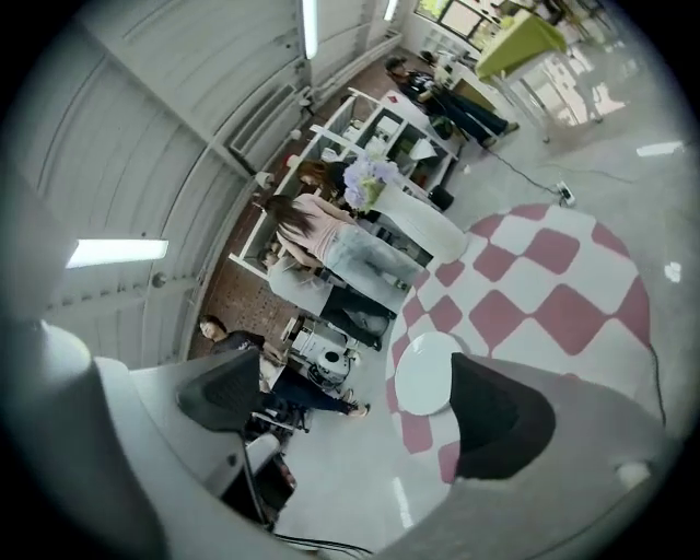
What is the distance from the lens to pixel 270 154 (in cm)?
212.1

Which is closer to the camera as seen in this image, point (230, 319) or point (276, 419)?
point (276, 419)

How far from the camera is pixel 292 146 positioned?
2.231 m

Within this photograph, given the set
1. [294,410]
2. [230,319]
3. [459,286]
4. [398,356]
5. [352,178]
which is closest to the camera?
[352,178]

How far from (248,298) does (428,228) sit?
2.798 m

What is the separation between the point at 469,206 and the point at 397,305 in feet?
4.233

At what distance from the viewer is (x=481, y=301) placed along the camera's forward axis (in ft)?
0.805

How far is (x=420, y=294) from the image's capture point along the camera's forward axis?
42.0cm

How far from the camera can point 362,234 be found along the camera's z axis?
1.067 m

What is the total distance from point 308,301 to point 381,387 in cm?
97.6

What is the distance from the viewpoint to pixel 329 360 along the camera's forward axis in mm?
1861

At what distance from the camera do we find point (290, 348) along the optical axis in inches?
100.05

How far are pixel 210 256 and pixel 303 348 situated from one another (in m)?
2.041

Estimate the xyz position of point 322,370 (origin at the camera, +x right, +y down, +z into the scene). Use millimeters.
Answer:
(-349, 1159, 1840)

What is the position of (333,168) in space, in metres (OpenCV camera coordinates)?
(-0.137, -0.818, 1.151)

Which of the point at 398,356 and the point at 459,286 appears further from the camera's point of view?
the point at 398,356

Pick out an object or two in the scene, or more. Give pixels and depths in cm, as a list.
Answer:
- plates (428,372): 26.2 cm

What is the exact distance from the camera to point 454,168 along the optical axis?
197.7 centimetres
